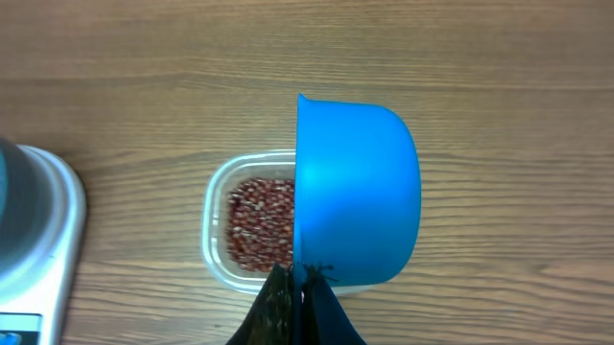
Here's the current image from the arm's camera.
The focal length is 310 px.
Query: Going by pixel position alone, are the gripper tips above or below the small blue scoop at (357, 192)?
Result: Below
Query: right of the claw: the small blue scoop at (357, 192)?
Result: Yes
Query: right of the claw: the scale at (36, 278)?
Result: No
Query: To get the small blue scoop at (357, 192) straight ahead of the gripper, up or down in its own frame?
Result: Up
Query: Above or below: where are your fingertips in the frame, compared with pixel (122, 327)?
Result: Above
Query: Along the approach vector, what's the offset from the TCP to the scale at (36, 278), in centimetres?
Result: 14.8 centimetres
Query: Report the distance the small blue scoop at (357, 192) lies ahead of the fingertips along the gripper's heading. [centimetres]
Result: 2.1 centimetres
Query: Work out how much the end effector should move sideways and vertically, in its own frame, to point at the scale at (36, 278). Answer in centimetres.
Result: Left by 25.3 centimetres, down by 14.2 centimetres
